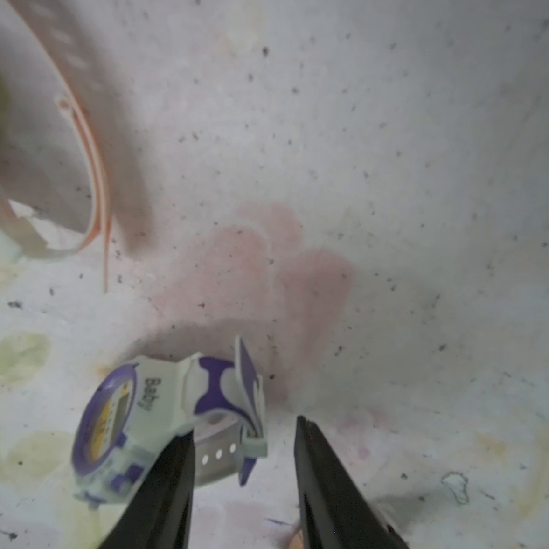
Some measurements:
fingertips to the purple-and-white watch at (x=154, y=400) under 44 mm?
yes
